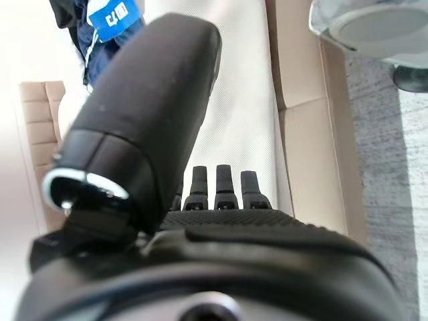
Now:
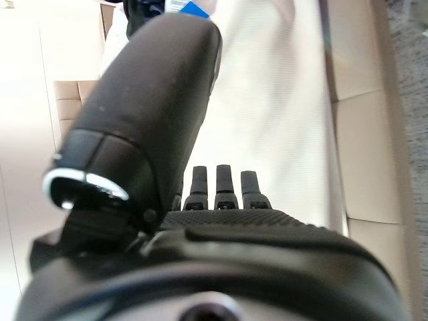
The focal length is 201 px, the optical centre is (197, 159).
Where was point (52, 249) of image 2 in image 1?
on the gripper
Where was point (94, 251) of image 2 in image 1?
on the gripper
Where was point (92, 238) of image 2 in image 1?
on the gripper
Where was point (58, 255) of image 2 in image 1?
on the gripper
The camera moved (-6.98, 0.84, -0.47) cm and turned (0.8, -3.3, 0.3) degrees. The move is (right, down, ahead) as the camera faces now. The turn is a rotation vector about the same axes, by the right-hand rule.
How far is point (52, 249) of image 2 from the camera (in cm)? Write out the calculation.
In image 1: it moves with the camera, so can't triangulate
Depth by eye ≈ 5.2 cm
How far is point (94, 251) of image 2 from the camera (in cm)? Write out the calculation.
In image 1: it moves with the camera, so can't triangulate
Depth by eye ≈ 5.2 cm
